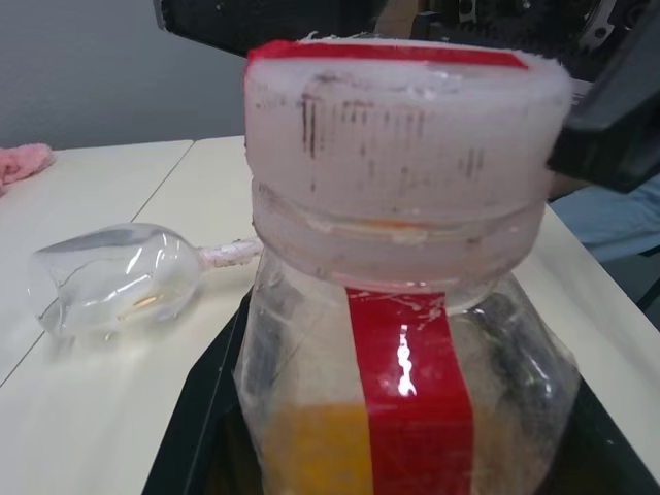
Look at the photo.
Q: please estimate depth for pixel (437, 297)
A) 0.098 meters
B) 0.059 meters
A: B
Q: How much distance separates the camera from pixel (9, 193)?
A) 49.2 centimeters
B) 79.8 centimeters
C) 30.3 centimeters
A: A
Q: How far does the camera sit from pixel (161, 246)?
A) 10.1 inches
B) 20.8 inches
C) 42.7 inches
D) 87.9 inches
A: A
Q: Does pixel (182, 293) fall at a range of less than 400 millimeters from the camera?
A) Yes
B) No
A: A
